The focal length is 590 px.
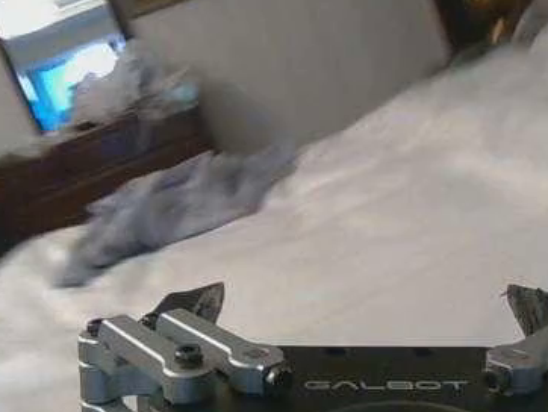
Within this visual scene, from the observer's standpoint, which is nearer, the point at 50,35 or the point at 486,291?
the point at 486,291

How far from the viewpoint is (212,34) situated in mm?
3590

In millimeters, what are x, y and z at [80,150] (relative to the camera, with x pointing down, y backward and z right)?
(-293, -3167, -991)

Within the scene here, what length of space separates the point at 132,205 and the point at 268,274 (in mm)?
507

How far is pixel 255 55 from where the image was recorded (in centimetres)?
363.5

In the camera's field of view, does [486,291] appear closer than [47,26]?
Yes

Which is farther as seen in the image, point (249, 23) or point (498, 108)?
point (249, 23)

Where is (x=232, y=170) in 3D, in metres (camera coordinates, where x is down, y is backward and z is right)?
(-0.085, -1.404, -0.095)

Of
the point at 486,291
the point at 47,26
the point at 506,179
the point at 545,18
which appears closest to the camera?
the point at 486,291

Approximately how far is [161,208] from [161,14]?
2644 millimetres

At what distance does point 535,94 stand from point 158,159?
99.62 inches

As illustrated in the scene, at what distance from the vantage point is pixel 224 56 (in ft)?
11.88

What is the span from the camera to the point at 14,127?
360.7 centimetres

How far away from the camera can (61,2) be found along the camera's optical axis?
3448mm

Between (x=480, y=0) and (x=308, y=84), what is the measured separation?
1.50 meters

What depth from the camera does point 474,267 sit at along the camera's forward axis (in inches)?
22.21

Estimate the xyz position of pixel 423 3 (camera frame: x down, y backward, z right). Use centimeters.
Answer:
(-130.2, -364.6, 95.7)

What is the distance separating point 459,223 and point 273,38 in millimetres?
3137

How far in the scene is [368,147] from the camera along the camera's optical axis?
133.0cm

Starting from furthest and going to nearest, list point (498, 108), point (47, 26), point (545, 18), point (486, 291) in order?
point (47, 26) → point (545, 18) → point (498, 108) → point (486, 291)

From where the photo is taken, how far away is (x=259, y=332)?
0.64 meters

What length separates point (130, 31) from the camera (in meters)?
3.54

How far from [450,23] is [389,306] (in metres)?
3.38
